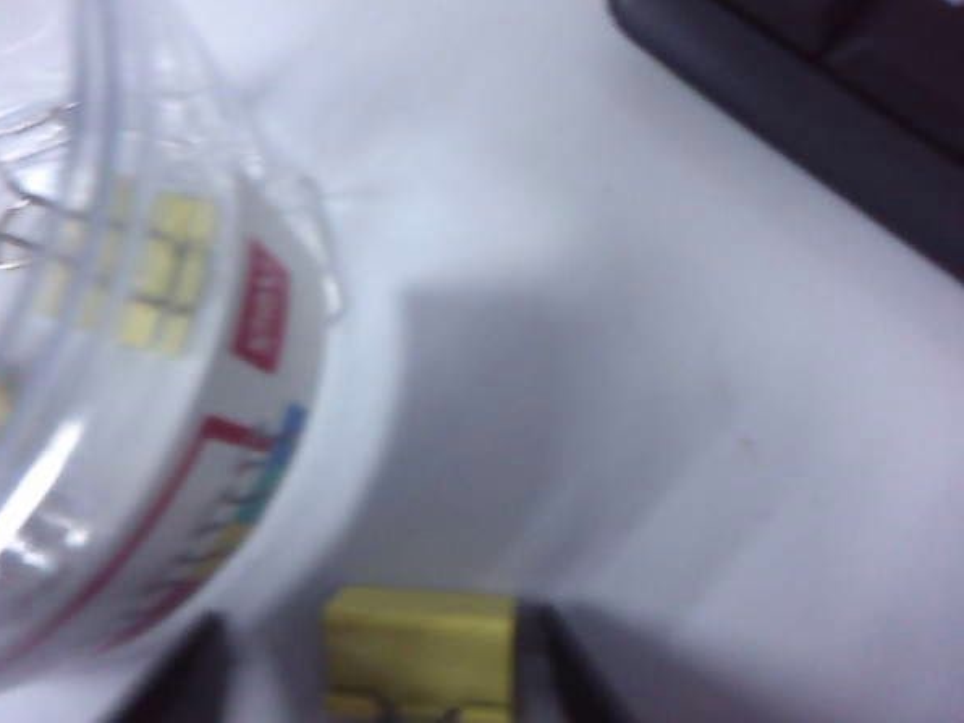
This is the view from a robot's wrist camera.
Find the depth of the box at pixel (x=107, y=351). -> Roughly 0.062 m.
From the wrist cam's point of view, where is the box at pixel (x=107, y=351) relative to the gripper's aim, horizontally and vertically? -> Left by 0.020 m; up by 0.048 m.
